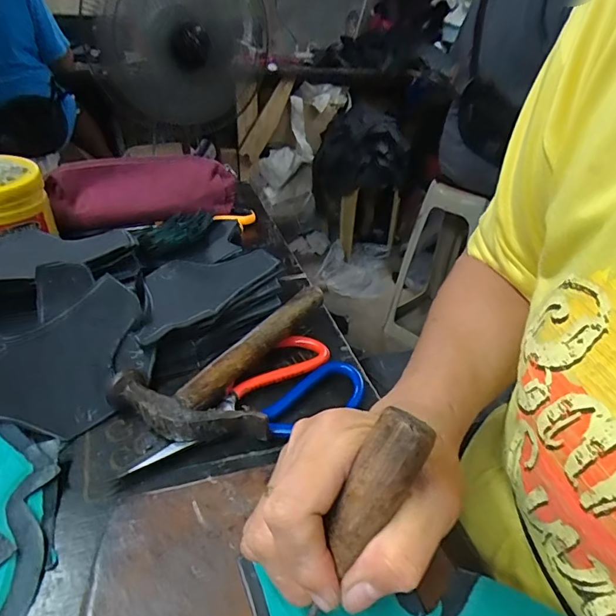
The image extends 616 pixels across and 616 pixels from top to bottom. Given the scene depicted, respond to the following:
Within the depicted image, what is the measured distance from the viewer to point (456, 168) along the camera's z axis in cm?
126.3

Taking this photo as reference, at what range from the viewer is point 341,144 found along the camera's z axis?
5.931 ft

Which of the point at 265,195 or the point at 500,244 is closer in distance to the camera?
the point at 500,244

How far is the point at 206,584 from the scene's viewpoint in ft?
0.707

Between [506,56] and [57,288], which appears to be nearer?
[57,288]

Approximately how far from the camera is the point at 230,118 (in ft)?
4.461

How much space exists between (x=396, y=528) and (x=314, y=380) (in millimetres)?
181

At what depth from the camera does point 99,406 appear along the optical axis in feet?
1.057

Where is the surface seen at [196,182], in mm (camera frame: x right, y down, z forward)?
(-141, -158, 569)

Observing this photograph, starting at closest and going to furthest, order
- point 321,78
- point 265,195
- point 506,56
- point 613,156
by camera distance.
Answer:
point 613,156, point 506,56, point 321,78, point 265,195

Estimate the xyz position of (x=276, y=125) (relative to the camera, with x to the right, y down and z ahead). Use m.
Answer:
(-0.134, -0.764, 1.889)

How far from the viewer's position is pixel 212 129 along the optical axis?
132.1 cm

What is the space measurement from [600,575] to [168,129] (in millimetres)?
1535

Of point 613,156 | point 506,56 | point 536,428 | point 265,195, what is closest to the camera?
point 613,156

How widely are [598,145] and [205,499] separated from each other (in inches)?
10.29

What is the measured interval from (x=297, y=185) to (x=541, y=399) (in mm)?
1921

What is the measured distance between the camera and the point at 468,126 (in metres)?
1.099

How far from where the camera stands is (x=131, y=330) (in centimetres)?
34.7

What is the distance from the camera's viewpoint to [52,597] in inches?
8.90

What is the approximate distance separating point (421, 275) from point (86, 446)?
178.5 cm

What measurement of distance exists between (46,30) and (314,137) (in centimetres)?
114.5

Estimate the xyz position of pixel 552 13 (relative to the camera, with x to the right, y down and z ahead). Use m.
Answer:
(0.516, -0.622, 0.955)

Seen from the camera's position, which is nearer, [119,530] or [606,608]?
[606,608]
